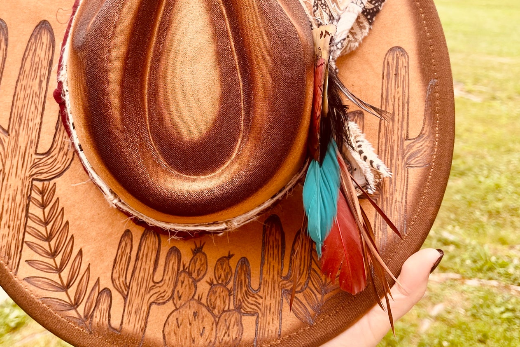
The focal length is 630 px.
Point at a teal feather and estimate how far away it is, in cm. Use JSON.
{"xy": [322, 195], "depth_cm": 38.3}
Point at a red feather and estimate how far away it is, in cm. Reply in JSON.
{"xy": [316, 109], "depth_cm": 37.2}
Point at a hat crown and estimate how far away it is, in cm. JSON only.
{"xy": [192, 69], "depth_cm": 36.6}
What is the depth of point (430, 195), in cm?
43.6
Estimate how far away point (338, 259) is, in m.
0.388
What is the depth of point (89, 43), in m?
0.362
